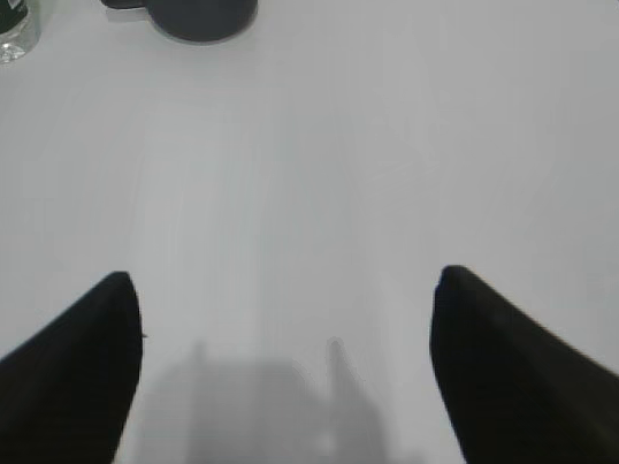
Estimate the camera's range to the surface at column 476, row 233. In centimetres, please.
33.9
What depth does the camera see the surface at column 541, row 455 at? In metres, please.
0.078
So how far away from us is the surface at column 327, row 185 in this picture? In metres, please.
0.351
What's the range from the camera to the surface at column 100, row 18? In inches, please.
16.9
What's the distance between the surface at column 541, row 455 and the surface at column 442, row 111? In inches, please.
13.3
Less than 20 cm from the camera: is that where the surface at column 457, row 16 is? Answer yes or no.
No.
